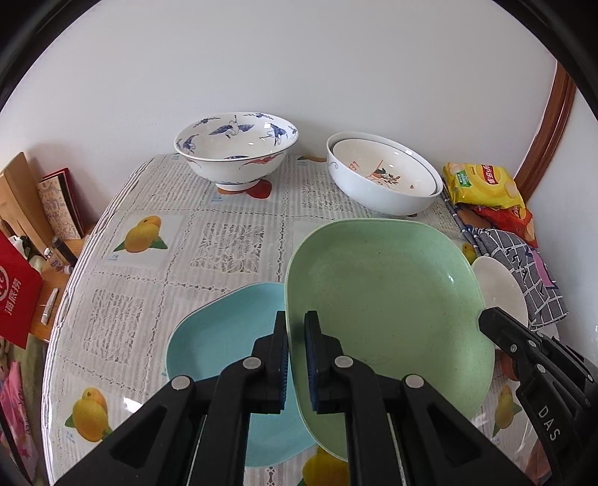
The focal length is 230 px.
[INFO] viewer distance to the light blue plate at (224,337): 0.19 m.
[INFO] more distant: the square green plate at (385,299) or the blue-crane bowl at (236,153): The blue-crane bowl.
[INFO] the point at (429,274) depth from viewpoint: 0.16 m.
